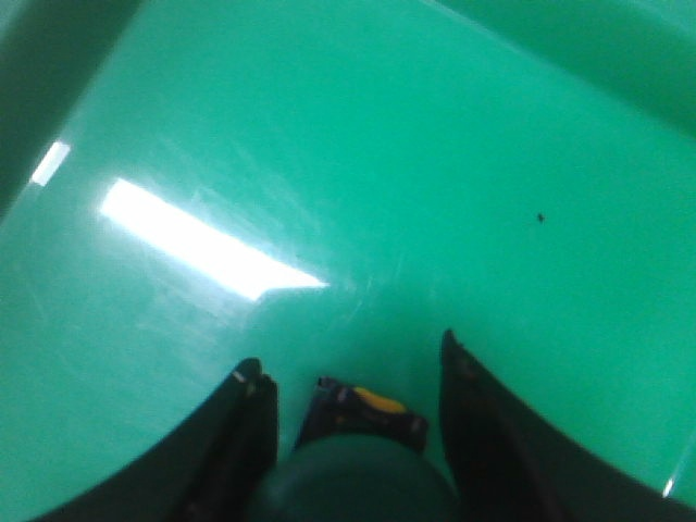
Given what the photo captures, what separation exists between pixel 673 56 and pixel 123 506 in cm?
18.1

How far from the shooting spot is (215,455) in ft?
0.253

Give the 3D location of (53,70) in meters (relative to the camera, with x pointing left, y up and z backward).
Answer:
(0.087, 0.053, -0.161)

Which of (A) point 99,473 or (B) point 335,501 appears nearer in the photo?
(B) point 335,501

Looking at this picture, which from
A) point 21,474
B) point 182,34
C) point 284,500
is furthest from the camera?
point 182,34

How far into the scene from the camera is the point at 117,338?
6.53 inches

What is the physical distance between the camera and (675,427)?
0.171 meters

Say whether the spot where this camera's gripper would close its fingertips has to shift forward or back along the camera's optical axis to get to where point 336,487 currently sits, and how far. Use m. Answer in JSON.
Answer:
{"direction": "back", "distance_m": 0.029}

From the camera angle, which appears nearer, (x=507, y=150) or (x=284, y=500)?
(x=284, y=500)

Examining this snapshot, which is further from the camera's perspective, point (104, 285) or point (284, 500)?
point (104, 285)

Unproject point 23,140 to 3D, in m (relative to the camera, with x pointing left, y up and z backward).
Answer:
(0.096, 0.032, -0.162)

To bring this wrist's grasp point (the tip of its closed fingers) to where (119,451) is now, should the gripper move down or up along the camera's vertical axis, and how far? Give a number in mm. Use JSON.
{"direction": "down", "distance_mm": 29}

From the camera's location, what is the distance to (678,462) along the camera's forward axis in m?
0.166

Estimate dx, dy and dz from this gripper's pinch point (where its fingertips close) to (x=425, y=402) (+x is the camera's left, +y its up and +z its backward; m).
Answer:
(-0.023, -0.017, -0.052)

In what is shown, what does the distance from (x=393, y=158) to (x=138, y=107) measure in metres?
0.085

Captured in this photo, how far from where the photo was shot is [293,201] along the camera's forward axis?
17.5 centimetres

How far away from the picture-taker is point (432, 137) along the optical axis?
0.180m

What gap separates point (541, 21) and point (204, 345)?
0.147 m

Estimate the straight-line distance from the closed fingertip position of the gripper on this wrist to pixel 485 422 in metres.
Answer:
0.038

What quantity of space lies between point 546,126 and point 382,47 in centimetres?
6.2

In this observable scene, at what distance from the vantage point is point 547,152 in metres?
0.181

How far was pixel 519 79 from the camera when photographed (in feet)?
0.605

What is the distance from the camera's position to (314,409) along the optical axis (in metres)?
0.119

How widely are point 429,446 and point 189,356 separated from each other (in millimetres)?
79

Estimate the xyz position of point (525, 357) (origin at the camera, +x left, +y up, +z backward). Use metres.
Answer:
(-0.058, -0.035, -0.172)

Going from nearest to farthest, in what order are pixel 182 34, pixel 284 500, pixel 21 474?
pixel 284 500 → pixel 21 474 → pixel 182 34

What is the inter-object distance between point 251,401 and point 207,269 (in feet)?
0.276
